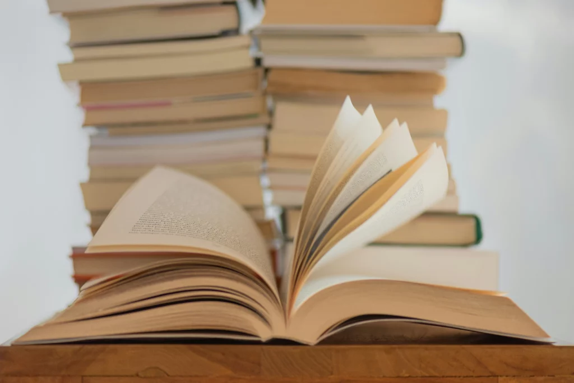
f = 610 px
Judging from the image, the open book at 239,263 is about 10.0 inches long.
